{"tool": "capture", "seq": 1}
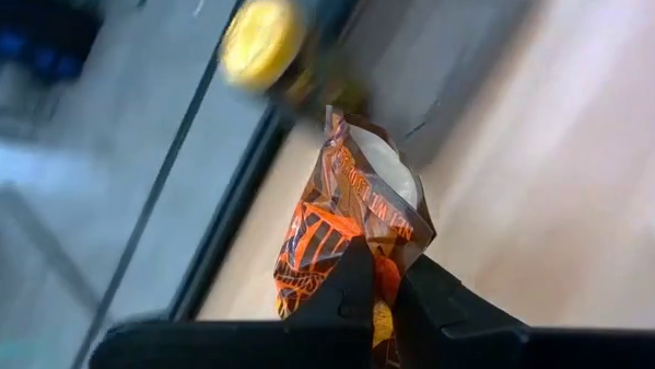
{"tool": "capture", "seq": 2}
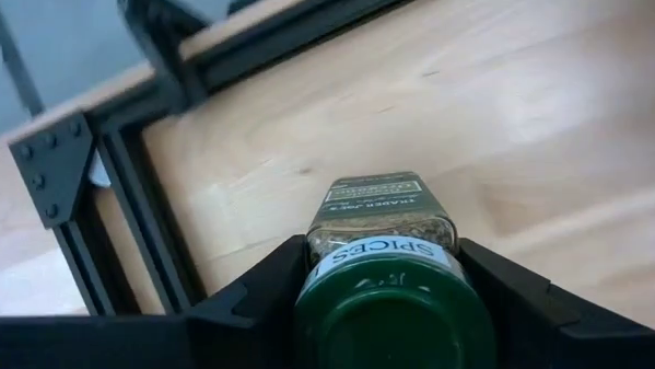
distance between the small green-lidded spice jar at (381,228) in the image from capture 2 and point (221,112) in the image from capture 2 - 0.18 metres
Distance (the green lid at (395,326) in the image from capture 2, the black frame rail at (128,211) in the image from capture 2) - 0.21 metres
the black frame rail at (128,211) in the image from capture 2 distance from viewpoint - 0.23 metres
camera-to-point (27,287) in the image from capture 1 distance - 2.25 metres
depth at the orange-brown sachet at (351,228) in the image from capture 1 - 0.11 metres
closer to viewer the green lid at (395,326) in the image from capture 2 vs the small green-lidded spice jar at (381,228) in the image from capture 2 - the green lid
